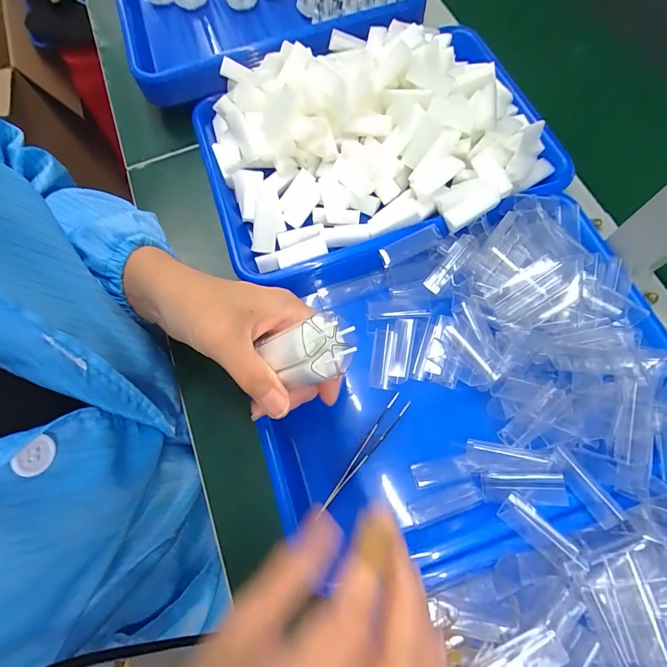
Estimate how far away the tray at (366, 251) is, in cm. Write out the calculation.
Edge pixels: (227, 254), (568, 153)
Real size ≈ 34.2 cm
Size in the image = sqrt((568 - 227)^2 + (254 - 153)^2) = 356 px
Focal length ≈ 370 px
Distance from the camera = focal length * real size / size in the image = 370 * 34.2 / 356 = 35.5 cm
